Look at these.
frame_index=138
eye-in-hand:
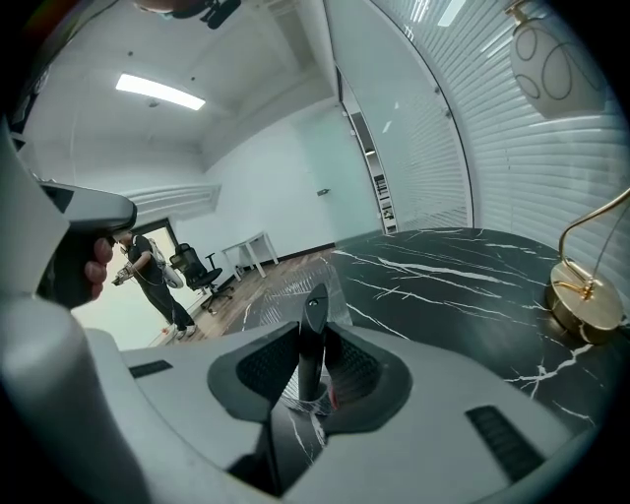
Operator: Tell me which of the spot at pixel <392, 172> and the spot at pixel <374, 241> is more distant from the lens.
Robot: The spot at pixel <392, 172>.
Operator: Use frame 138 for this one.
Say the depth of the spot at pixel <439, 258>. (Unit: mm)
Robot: 288 mm.
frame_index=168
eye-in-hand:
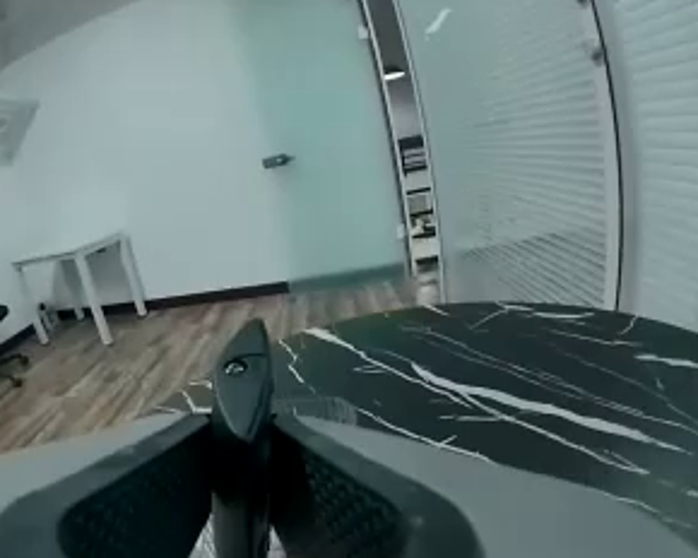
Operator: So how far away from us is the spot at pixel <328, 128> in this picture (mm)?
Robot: 2358 mm.
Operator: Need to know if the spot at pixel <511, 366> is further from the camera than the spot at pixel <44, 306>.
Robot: No.
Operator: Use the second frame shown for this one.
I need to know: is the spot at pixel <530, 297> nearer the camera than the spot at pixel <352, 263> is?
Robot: Yes.
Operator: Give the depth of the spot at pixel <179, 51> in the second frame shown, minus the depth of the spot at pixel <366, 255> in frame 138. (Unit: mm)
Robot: 1650 mm.
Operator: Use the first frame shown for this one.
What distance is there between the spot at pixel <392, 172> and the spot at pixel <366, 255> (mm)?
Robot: 1086 mm.
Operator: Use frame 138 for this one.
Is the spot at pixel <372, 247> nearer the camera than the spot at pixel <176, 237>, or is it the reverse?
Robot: The spot at pixel <372, 247>.
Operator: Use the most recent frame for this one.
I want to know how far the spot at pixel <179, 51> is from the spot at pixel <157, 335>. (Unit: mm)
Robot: 2091 mm.
